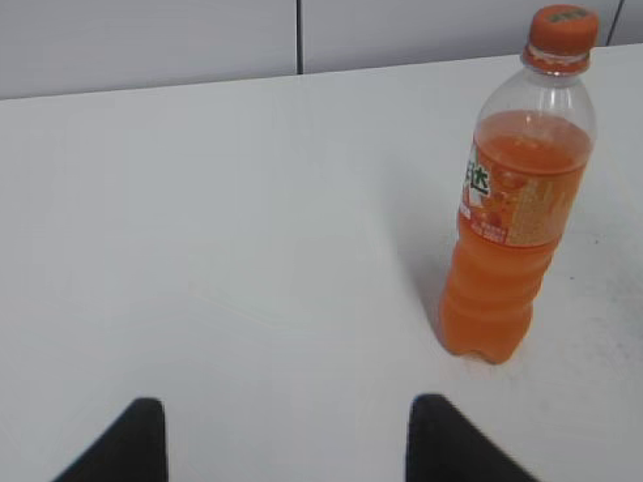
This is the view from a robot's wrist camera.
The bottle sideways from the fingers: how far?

Right: 12.6 centimetres.

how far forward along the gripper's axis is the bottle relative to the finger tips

23.4 centimetres.

